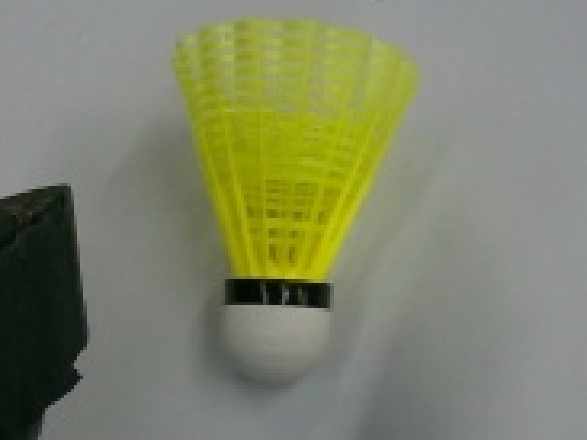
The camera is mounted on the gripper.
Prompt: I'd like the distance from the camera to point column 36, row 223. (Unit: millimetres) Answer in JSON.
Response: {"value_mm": 83}

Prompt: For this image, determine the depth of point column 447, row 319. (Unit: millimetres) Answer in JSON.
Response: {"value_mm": 185}

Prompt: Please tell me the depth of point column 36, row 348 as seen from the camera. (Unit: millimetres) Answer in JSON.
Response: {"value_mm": 83}

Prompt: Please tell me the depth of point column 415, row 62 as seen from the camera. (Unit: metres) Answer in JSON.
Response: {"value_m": 0.223}

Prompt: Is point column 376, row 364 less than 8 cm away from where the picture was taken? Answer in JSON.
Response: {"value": false}

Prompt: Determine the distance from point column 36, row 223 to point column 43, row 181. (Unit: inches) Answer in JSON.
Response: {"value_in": 5.1}

